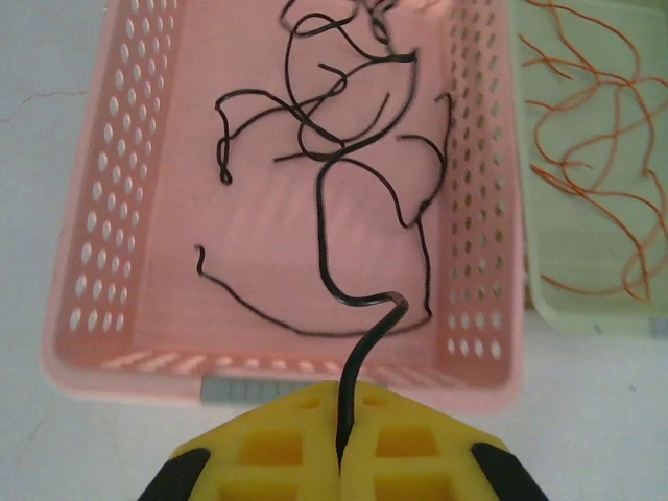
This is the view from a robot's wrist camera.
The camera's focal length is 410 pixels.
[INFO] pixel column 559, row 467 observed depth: 27 cm.
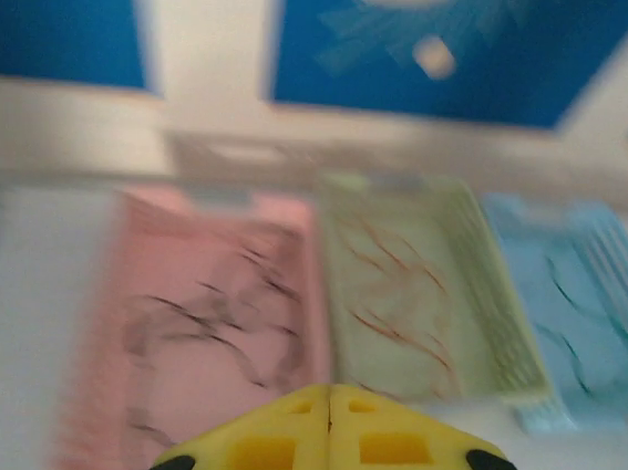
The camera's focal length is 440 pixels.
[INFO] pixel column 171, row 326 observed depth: 47 cm.
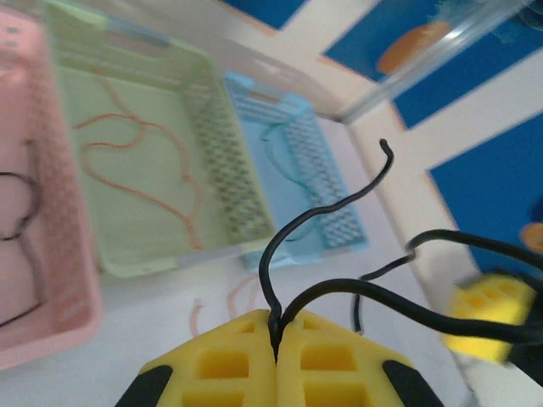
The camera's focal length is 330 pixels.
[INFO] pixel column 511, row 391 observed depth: 70 cm.
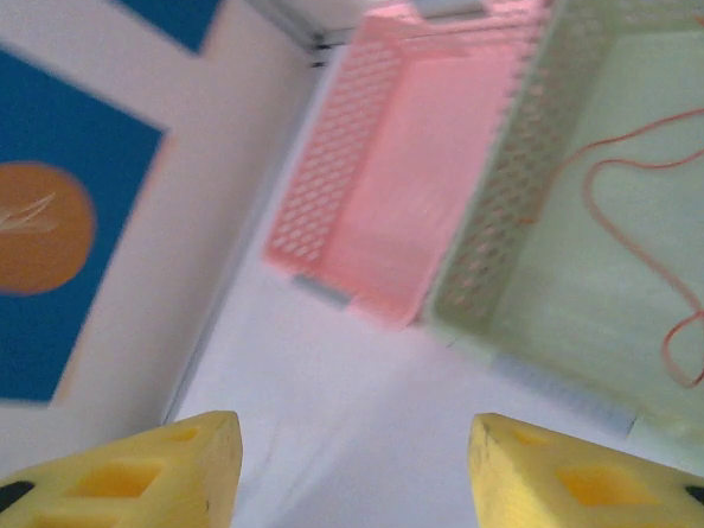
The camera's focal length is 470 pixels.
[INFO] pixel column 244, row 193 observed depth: 74 cm.
